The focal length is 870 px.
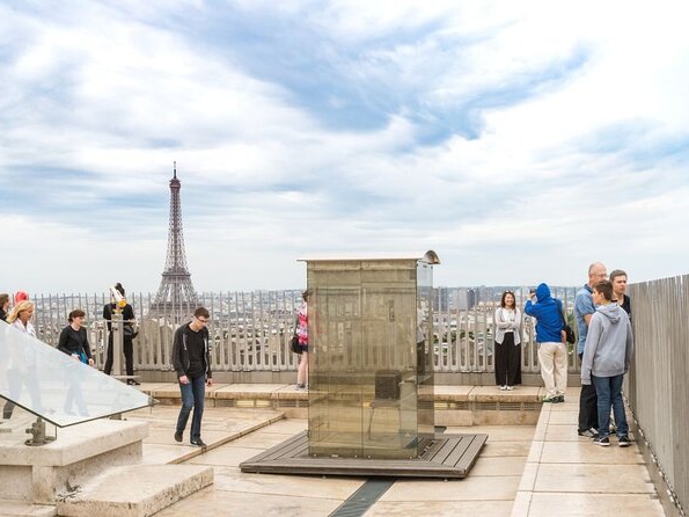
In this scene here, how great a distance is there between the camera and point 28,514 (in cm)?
788

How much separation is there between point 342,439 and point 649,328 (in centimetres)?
412

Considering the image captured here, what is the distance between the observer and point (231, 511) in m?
8.44

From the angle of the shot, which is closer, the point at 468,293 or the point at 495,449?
the point at 495,449

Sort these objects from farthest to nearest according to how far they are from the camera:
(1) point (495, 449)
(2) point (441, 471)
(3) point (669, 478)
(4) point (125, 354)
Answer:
(4) point (125, 354), (1) point (495, 449), (2) point (441, 471), (3) point (669, 478)

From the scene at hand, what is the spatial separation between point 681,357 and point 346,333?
206 inches

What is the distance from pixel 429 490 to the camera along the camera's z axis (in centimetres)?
940

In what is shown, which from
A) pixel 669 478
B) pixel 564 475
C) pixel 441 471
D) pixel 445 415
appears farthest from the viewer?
pixel 445 415

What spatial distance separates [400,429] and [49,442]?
4.05 meters

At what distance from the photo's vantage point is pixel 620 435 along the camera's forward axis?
9.44 m

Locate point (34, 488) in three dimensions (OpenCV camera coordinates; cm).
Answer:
(-290, 215, 820)

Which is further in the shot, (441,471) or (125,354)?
(125,354)

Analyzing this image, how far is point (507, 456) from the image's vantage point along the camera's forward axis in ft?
36.9

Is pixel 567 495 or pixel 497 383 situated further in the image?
pixel 497 383

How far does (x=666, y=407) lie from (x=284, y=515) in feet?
12.2

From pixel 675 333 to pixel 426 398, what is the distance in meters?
5.20

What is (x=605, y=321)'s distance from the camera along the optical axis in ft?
29.1

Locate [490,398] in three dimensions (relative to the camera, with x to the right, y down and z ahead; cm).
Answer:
(234, 223, 1394)

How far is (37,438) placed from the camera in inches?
326

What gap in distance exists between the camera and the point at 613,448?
948 centimetres

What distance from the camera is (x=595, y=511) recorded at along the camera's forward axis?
7.07 m

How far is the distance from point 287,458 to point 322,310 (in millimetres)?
1850

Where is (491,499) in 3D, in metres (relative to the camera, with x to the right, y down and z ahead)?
(1.50, 2.45, 8.88)
